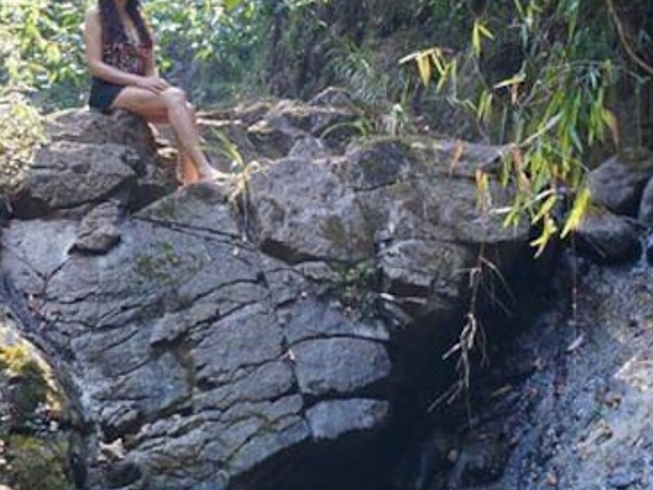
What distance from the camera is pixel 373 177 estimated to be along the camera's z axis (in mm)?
9147

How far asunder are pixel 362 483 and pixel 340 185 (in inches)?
79.8

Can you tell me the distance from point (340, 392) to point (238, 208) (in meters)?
1.52

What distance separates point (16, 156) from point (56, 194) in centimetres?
35

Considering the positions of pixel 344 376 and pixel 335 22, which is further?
pixel 335 22

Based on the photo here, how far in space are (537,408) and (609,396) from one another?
2.08 ft

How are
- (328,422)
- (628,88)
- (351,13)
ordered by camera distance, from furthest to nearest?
(351,13), (628,88), (328,422)

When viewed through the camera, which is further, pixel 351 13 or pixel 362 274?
pixel 351 13

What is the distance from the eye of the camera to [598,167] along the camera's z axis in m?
9.90

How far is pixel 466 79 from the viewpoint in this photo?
1156cm

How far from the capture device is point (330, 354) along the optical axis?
8.27 meters

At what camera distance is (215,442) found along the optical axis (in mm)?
7922

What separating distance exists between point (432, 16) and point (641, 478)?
5.64 m

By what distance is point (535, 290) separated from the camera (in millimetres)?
9303

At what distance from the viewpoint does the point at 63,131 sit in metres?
9.15

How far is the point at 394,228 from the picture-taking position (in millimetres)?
8868

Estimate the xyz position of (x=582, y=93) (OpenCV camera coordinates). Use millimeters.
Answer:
(762, -449, 3966)

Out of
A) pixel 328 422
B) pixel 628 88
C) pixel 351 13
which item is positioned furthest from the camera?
pixel 351 13

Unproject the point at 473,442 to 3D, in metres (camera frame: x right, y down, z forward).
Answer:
(1.00, 1.35, 9.00)

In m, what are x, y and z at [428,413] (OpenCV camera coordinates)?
(0.70, 1.17, 9.09)

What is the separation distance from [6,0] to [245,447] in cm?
508

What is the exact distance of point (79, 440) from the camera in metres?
7.71

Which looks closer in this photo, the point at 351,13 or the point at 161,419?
the point at 161,419
